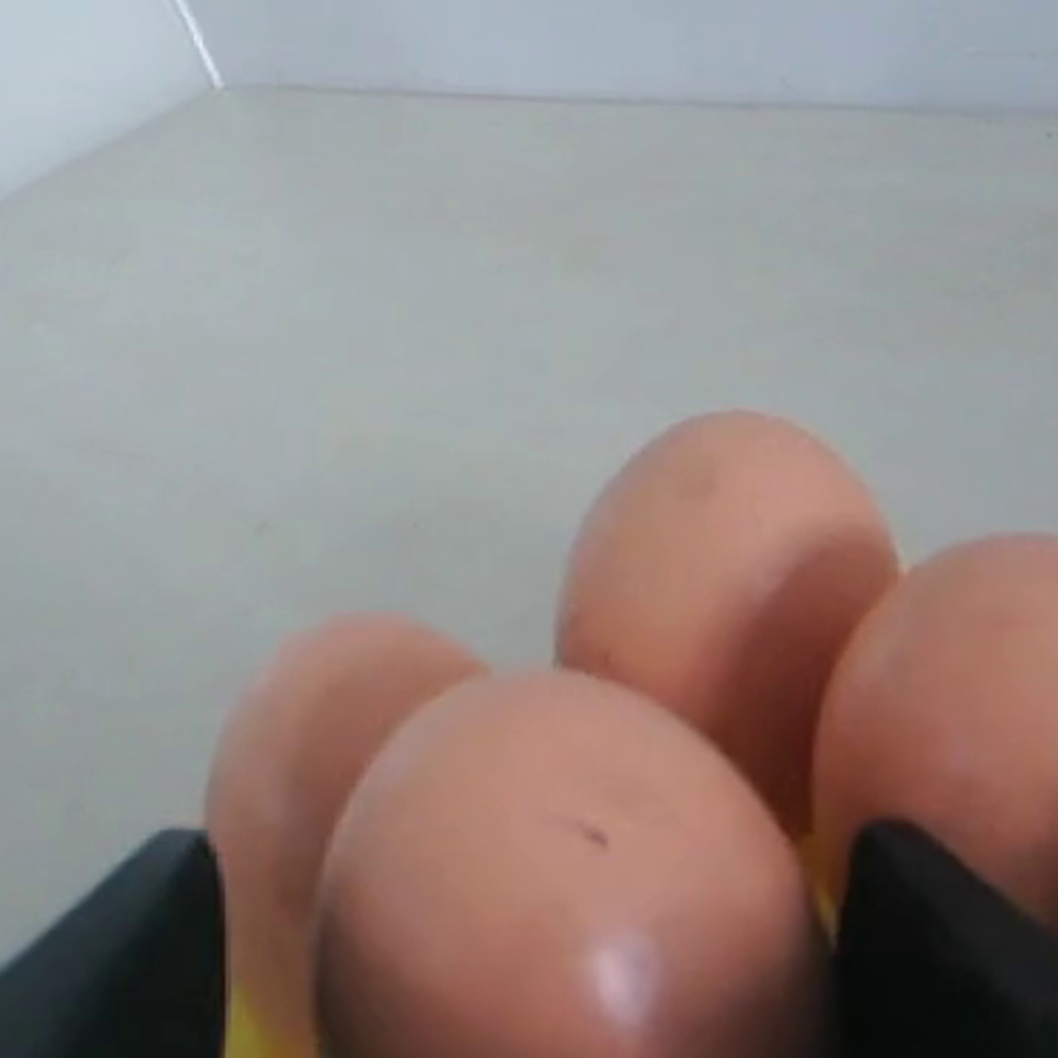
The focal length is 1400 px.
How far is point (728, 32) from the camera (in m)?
0.48
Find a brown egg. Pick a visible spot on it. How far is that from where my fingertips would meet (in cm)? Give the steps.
Where the fingertips would meet: at (540, 925), depth ~ 12.0 cm
Brown egg: at (571, 951), depth ~ 9.9 cm
Ahead = object depth - fingertip depth = 9.9 - 12.0 = -2.1 cm
Right of the fingertips ~ 0.2 cm
Down from the fingertips ~ -0.4 cm
Straight-line distance = sqrt(ahead**2 + right**2 + down**2) = sqrt((-2.1)**2 + 0.2**2 + (-0.4)**2) = 2.1 cm
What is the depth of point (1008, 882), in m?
0.13
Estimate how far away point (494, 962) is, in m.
0.10
